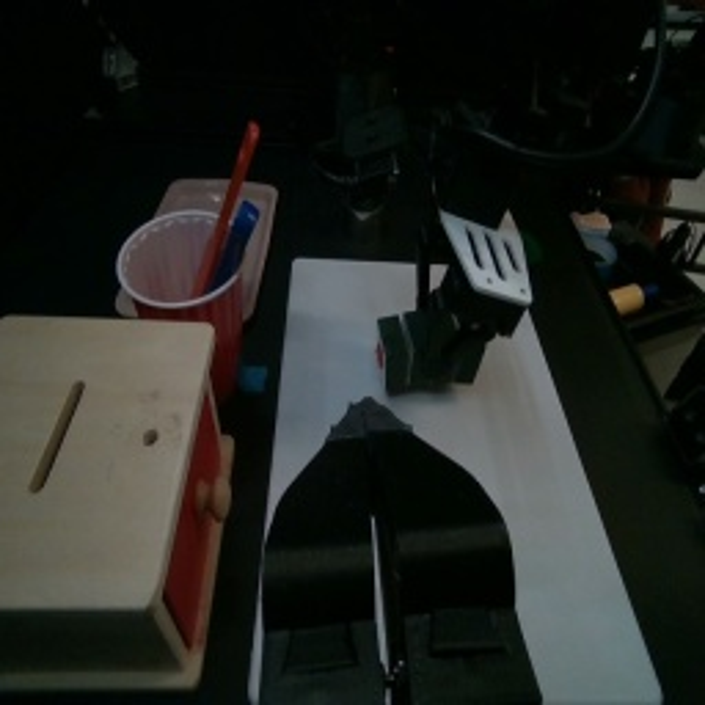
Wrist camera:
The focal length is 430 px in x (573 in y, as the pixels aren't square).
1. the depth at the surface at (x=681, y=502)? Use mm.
335 millimeters.
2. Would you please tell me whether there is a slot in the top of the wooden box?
Yes, there is.
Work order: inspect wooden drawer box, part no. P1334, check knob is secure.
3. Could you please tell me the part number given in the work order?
The part number given is P1334.
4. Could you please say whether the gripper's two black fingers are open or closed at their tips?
Closed, tips together.
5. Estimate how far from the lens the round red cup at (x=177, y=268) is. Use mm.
361 millimeters.
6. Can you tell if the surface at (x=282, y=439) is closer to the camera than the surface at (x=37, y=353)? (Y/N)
N.
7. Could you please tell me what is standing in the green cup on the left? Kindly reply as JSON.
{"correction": "The cup on the left is red with a white inside, not green.", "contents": ["a long red item", "a blue item"]}
